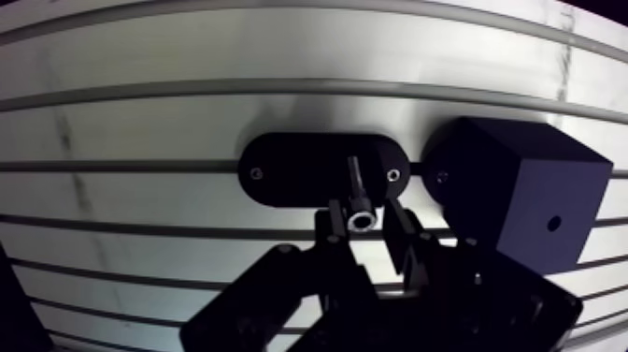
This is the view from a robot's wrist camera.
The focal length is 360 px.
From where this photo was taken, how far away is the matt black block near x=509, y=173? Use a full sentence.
Looking through the camera, the matt black block near x=509, y=173 is about 15.3 centimeters away.
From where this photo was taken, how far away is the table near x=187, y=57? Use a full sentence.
Looking through the camera, the table near x=187, y=57 is about 19.1 centimeters away.
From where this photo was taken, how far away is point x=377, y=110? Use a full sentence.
Looking through the camera, point x=377, y=110 is about 20.6 centimeters away.
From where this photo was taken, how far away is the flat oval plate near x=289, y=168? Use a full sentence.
Looking through the camera, the flat oval plate near x=289, y=168 is about 20.4 centimeters away.
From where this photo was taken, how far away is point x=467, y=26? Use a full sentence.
Looking through the camera, point x=467, y=26 is about 18.2 centimeters away.
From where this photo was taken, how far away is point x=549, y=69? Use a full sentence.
Looking through the camera, point x=549, y=69 is about 19.0 centimeters away.
